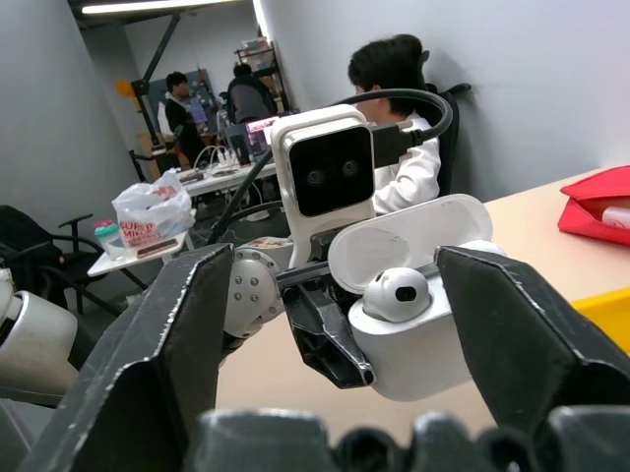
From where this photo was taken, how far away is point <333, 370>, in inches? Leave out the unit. 4.9
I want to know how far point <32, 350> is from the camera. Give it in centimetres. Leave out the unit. 24.6
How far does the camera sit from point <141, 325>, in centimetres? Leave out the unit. 6.1
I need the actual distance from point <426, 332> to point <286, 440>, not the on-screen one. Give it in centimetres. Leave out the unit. 7.9
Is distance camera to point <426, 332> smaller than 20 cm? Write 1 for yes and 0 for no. 1
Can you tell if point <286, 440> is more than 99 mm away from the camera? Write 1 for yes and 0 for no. 0
